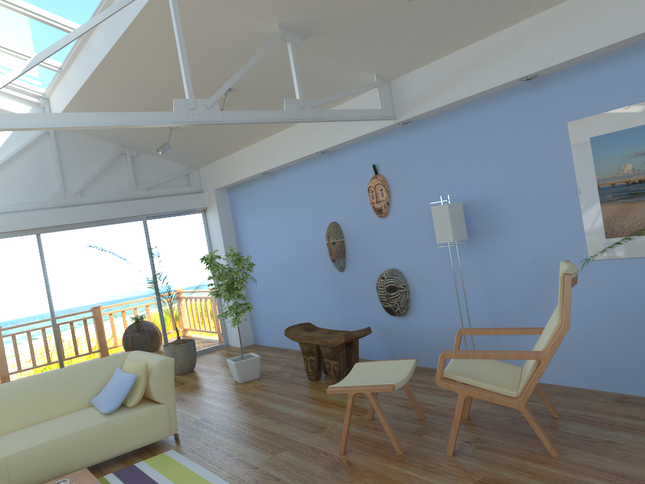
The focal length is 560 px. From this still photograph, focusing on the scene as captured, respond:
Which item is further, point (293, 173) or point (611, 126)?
point (293, 173)

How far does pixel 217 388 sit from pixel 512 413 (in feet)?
10.1

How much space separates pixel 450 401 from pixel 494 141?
198cm

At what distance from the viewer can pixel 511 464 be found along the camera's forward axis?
3.01 meters

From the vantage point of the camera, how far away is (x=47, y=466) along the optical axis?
3706 millimetres

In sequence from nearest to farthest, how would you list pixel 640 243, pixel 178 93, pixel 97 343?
pixel 640 243 → pixel 178 93 → pixel 97 343

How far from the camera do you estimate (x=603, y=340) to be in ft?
12.4

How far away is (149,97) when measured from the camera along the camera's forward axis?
224 inches

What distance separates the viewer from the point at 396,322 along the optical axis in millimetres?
5398

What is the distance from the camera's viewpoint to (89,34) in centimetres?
515

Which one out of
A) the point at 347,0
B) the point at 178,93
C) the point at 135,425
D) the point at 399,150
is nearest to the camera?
the point at 347,0

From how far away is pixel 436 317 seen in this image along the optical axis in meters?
4.97

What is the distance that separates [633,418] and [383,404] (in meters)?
1.72

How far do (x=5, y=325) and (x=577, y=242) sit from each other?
237 inches

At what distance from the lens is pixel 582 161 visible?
370 cm

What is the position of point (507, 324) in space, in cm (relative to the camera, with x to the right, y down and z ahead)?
(145, 64, 438)

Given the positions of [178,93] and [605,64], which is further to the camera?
[178,93]

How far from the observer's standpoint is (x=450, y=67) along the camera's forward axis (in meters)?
4.20

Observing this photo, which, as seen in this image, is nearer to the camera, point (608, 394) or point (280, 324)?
point (608, 394)

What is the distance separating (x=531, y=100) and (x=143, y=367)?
3.42 metres

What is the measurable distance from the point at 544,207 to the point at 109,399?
11.3 feet

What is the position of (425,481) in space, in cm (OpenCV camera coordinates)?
(55, 128, 298)

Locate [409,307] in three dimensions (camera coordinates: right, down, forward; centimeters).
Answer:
(82, 62, 522)
